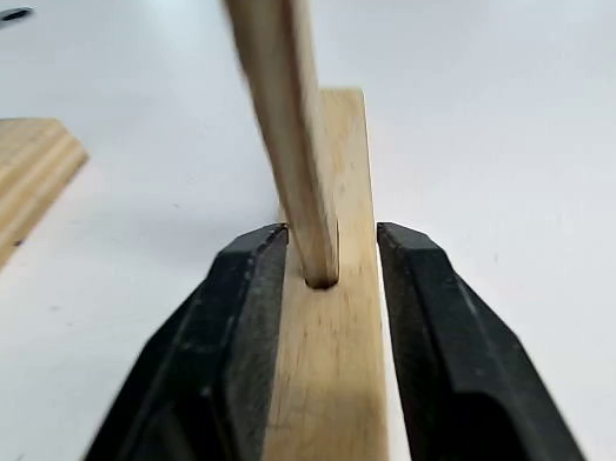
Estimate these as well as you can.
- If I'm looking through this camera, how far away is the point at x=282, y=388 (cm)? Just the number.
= 9.1
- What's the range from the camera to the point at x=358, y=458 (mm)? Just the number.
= 81
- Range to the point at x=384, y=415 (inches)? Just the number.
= 3.4
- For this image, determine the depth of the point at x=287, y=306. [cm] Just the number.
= 10.5
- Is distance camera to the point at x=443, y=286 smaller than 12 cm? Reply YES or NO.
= YES.
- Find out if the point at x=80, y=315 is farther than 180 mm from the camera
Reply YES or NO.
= NO.
